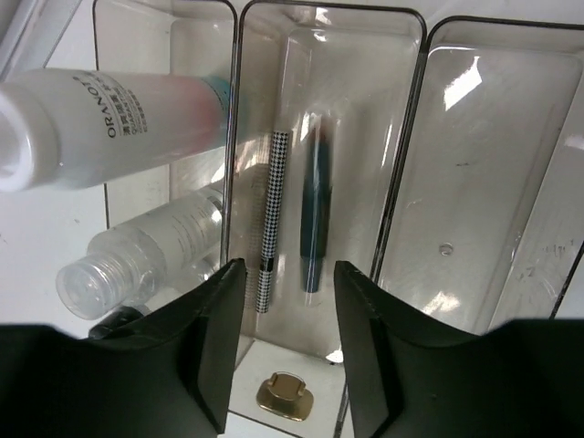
The z-distance from the camera to the spot at (418, 159) is 20.6 centimeters.
Out of the spot at (217, 344) and the spot at (417, 156), the one further from the camera is the spot at (417, 156).
Between the spot at (205, 212) and the spot at (332, 355), the distance is 14.2 centimeters.
Ranking the spot at (253, 317) and the spot at (205, 212) by depth, the farther comes out as the spot at (253, 317).
